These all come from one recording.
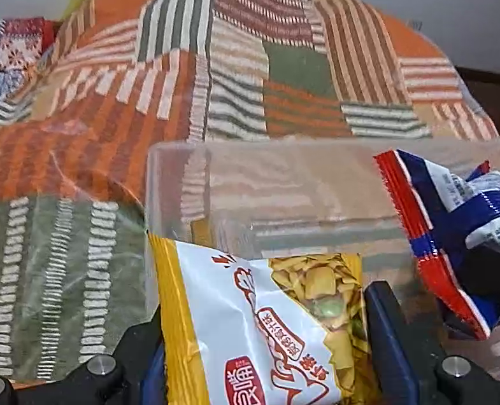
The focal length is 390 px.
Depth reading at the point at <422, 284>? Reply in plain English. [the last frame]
Estimated at 9.5 inches.

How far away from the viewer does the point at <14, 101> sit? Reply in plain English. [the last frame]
Maybe 17.8 inches.

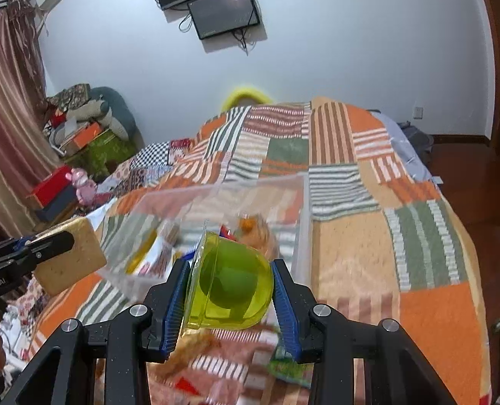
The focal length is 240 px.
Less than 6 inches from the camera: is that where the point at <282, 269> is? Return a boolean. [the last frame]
true

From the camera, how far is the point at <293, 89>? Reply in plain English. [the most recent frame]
Estimated at 55.3 inches.

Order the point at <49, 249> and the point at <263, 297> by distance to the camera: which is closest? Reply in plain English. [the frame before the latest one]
It looks like the point at <263, 297> is nearer.

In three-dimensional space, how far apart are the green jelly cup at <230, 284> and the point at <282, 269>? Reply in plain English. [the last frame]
About 1.0 inches.

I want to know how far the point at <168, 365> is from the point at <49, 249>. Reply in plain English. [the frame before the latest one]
They're about 6.8 inches apart.

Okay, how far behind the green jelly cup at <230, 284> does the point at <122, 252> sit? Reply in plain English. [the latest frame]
The point at <122, 252> is farther by 10.5 inches.

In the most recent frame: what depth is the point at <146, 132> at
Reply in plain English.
67.1 inches from the camera.

